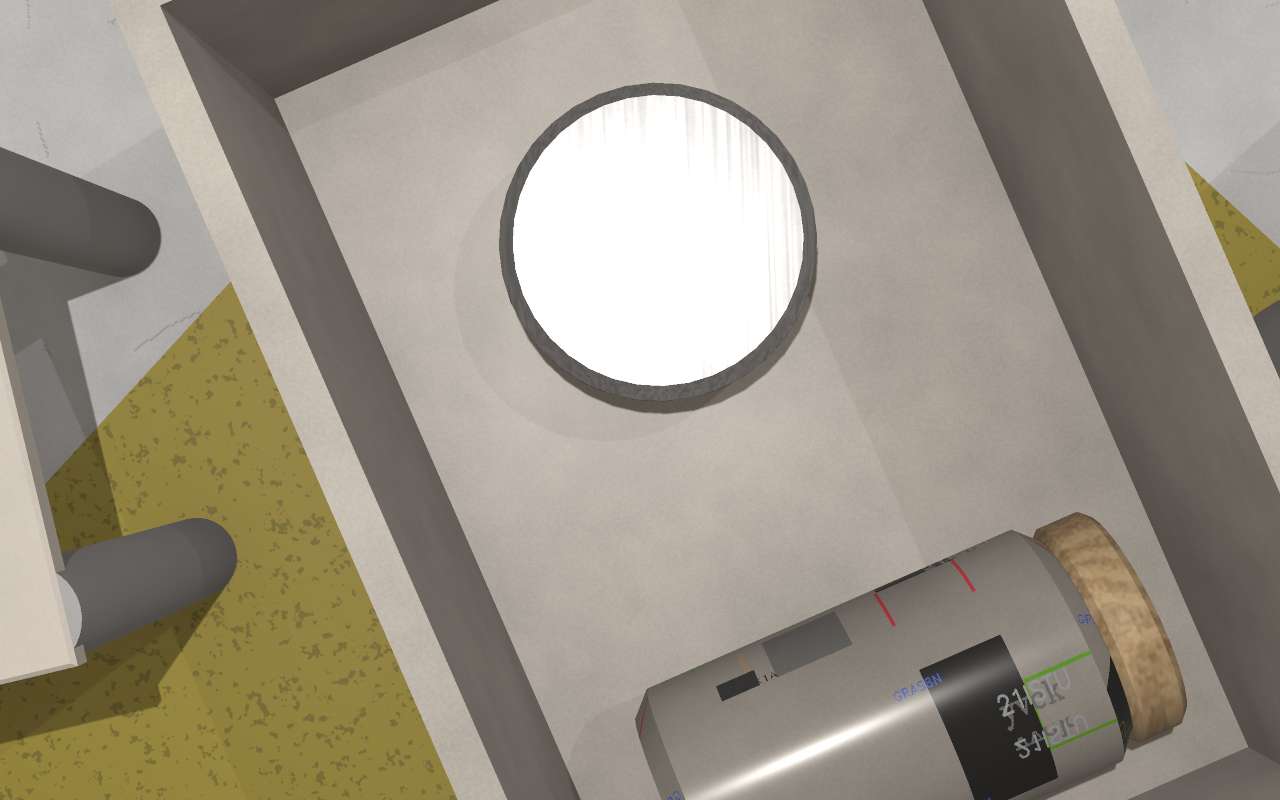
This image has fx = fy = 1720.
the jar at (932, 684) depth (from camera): 427mm
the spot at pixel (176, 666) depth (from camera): 494mm
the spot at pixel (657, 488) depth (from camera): 491mm
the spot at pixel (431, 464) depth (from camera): 486mm
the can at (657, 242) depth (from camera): 456mm
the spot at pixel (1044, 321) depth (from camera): 491mm
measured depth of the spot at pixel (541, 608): 491mm
